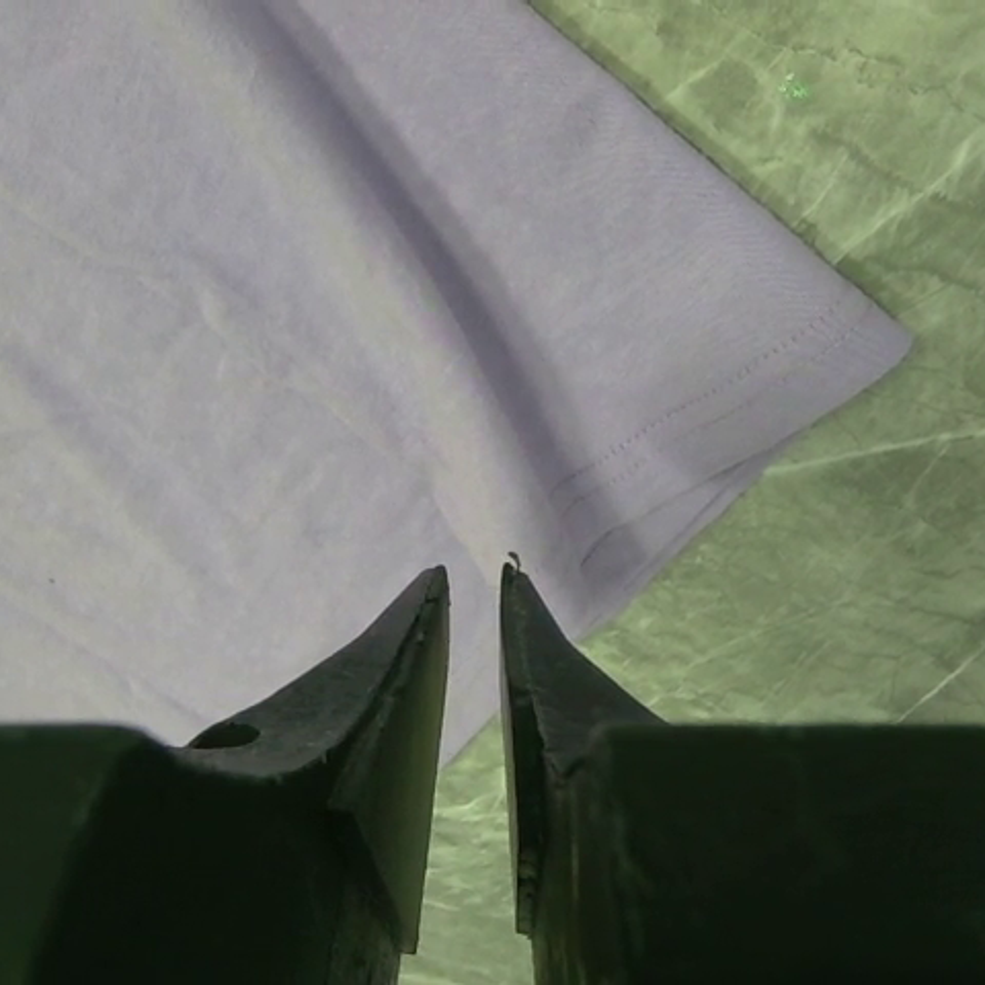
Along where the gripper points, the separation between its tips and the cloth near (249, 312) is 3.2 in.
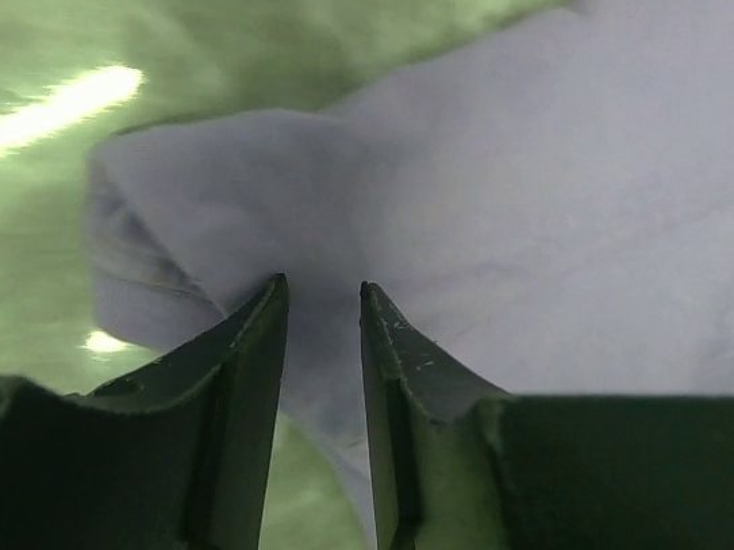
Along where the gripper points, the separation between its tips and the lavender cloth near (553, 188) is 1.6 in.
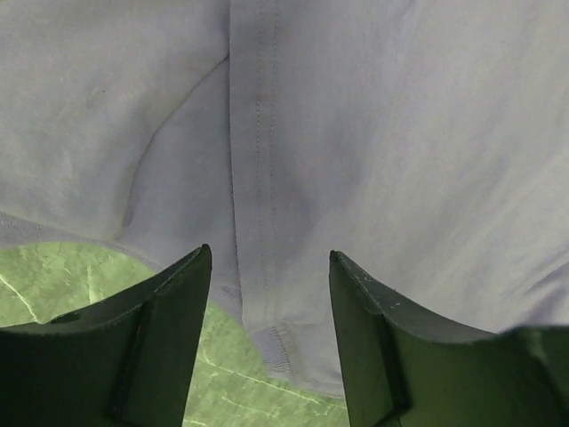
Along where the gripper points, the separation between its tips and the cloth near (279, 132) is 2.3 in.
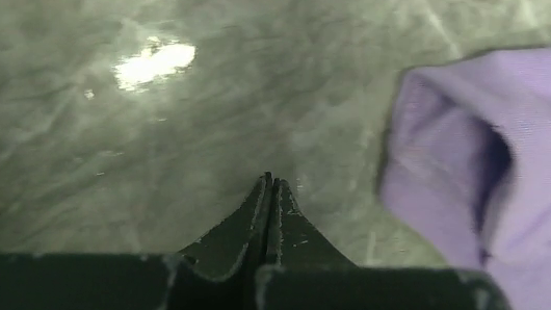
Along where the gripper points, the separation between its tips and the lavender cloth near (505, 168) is 0.6 in.
